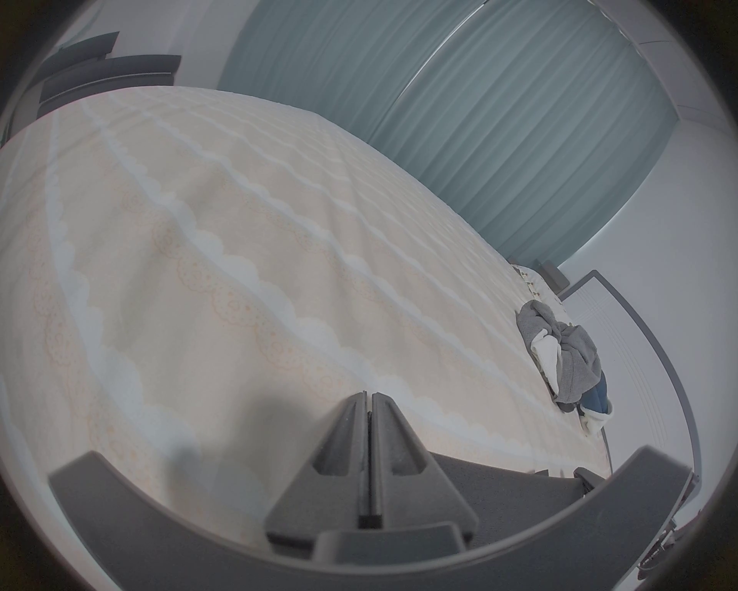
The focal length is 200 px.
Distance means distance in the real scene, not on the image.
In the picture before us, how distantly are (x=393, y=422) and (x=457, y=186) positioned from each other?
4.842ft

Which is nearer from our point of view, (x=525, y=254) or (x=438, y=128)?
(x=438, y=128)

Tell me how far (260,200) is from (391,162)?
2.971 ft

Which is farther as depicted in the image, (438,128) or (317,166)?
(438,128)

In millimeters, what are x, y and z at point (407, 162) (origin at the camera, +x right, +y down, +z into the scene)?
(263, -888, 1171)

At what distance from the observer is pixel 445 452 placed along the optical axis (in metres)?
0.097

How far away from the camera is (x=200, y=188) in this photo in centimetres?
11.3

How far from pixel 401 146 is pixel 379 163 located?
765mm

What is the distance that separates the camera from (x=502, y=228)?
1246 mm

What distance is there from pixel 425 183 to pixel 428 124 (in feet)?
1.307

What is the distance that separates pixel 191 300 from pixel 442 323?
0.616ft

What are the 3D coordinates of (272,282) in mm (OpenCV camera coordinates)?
(-54, -8, 107)

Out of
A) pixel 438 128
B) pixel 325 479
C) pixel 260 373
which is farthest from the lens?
pixel 438 128

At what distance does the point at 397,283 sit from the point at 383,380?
0.094 m

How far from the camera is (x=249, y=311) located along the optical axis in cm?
8.9

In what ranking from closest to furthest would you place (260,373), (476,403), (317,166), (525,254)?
(260,373), (476,403), (317,166), (525,254)

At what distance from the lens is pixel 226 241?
10.4 cm

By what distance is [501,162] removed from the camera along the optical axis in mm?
995

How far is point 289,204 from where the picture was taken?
16.2cm

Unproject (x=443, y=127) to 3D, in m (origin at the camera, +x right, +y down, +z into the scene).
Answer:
(0.474, -1.062, 0.980)

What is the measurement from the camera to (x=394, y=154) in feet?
3.812

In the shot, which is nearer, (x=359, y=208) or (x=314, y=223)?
(x=314, y=223)

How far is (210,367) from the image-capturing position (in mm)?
65
